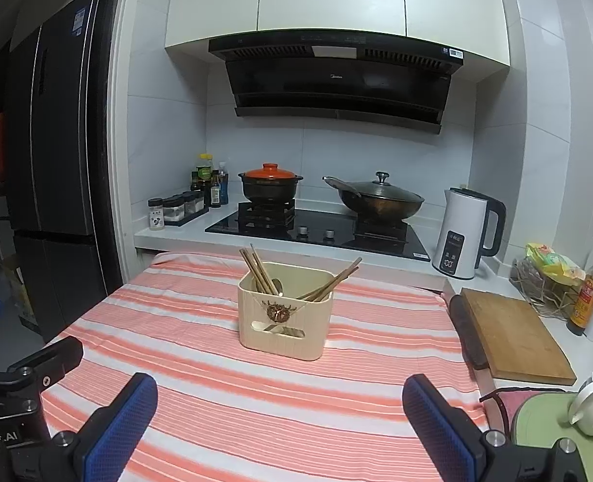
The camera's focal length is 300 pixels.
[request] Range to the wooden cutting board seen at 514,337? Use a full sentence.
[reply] The wooden cutting board seen at 514,337 appears at a camera distance of 46.0cm.
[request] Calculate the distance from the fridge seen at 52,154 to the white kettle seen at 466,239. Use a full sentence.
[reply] The 3D distance between the fridge seen at 52,154 and the white kettle seen at 466,239 comes to 149.8cm.
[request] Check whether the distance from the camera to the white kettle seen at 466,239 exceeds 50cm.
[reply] yes
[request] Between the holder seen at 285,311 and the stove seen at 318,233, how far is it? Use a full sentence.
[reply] The 3D distance between the stove seen at 318,233 and the holder seen at 285,311 comes to 58.7cm.
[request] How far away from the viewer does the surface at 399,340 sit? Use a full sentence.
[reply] The estimated depth of the surface at 399,340 from the camera is 57.3cm.
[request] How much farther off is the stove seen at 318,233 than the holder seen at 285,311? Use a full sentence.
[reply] The depth of the stove seen at 318,233 exceeds that of the holder seen at 285,311 by 56.1cm.
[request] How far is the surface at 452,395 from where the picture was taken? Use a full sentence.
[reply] In camera coordinates, the surface at 452,395 has a depth of 41.1cm.
